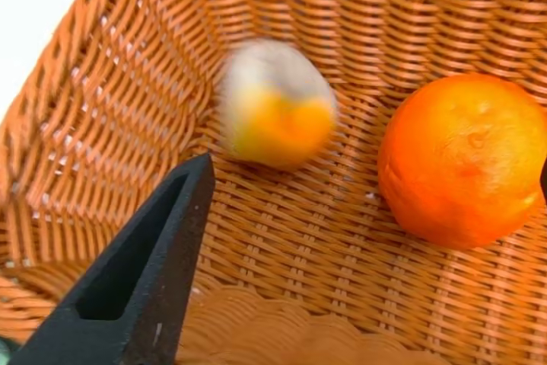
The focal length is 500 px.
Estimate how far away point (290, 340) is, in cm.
19.0
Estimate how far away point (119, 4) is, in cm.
20.9
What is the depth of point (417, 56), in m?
0.247
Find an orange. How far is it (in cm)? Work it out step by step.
Position in the image: (469, 138)
Opposite edges: (444, 245), (485, 76)
Span in pixels = sqrt((485 - 444)^2 + (245 - 76)^2) = 174 px
True span: about 7.0 cm
Depth = focal length * true span / span in pixels = 500 * 7.0 / 174 = 20.1 cm
